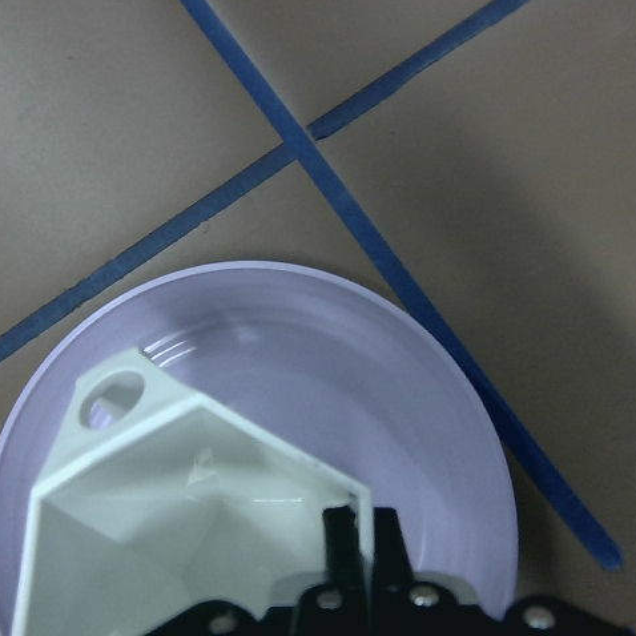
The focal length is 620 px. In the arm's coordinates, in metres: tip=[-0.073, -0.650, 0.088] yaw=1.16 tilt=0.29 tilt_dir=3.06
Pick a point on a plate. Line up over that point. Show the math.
Plate: pixel (310, 355)
Spot straight below the gripper: (371, 500)
Gap right in the image ≈ -0.023 m
Gap up in the image ≈ 0.056 m
Image right, in the arm's axes = (cos(yaw), sin(yaw)) = (cos(1.16), sin(1.16)) = (0.399, 0.917)
Image up, in the arm's axes = (-sin(yaw), cos(yaw)) = (-0.917, 0.399)
Move = gap right × image right + gap up × image up = -0.023 × (0.399, 0.917) + 0.056 × (-0.917, 0.399) = (-0.061, 0.001) m
Goal = tip + move = (-0.073, -0.650) + (-0.061, 0.001) = (-0.134, -0.649) m
Distance to move = √((-0.061)² + 0.001²) = 0.061 m
Lined up already (within 0.02 m)? 0.061 ≥ 0.02, so no
